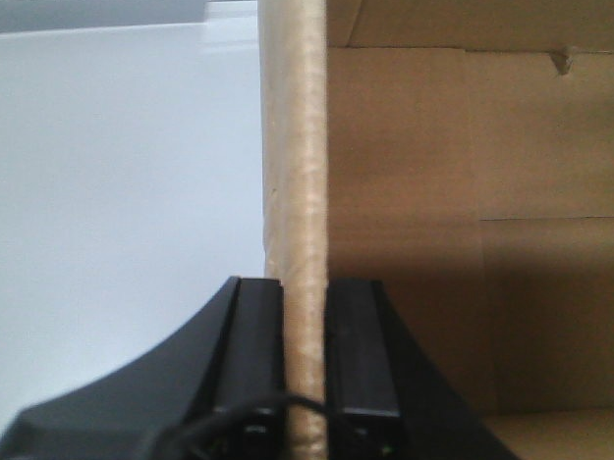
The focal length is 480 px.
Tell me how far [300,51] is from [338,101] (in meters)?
0.253

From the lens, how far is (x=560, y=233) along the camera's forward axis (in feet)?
1.149

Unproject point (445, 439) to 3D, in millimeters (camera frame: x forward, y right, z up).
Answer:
(65, 18, -27)

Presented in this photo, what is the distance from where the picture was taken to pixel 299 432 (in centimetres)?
8.5

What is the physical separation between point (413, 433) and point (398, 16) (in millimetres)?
297

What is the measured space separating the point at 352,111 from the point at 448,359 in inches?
7.14

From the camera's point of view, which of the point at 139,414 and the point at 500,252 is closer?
the point at 139,414

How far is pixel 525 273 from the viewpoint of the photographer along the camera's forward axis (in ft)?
1.119

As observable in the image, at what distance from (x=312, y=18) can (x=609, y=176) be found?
1.119 feet

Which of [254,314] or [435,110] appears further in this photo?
[435,110]

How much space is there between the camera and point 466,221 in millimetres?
349

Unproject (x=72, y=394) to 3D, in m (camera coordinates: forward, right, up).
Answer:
(0.066, -0.032, -0.022)

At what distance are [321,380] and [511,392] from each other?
0.286 meters

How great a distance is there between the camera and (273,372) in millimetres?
81

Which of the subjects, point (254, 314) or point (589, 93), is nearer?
point (254, 314)

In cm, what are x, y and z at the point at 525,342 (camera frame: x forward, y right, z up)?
(33.8, 14.8, -7.6)

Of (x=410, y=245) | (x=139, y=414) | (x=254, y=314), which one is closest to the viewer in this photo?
(x=139, y=414)

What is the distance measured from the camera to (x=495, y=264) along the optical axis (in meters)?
0.341

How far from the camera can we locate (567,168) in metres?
0.359

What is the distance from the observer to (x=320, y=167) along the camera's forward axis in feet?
0.322

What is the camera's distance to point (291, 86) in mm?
103

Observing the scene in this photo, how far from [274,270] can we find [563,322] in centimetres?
29.1

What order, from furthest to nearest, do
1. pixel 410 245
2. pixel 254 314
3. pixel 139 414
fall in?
pixel 410 245, pixel 254 314, pixel 139 414
